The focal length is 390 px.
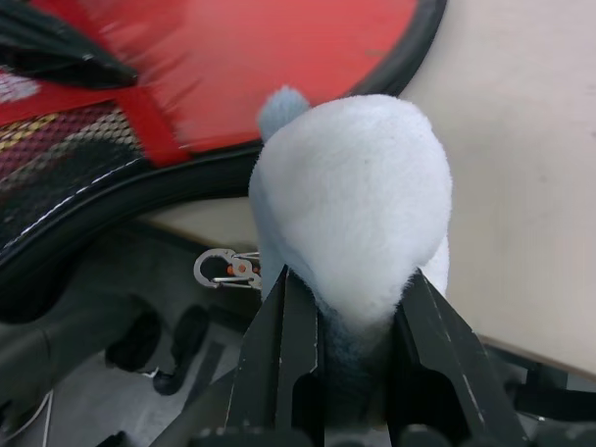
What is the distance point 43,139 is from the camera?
169mm

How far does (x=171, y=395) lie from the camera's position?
2.470 ft

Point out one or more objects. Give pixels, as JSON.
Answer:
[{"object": "small silver clip", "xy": [223, 269]}]

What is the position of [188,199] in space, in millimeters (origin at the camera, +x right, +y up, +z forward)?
(-49, 11, 173)

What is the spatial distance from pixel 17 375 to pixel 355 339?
15.43 inches

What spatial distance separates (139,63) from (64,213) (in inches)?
3.11

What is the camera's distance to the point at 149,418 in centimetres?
75.4

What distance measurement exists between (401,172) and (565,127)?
0.139m

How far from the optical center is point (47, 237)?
16.2 cm

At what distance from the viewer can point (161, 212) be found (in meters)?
0.176

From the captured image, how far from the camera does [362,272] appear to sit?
66 mm

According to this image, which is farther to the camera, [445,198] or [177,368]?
[177,368]

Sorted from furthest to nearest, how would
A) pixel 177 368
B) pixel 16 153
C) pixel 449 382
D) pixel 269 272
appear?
pixel 177 368
pixel 16 153
pixel 269 272
pixel 449 382

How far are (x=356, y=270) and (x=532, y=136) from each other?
14.2 cm

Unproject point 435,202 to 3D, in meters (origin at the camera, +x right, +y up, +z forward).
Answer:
(0.026, 0.004, 0.074)

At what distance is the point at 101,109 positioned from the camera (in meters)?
0.172

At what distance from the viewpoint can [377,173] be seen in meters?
0.070
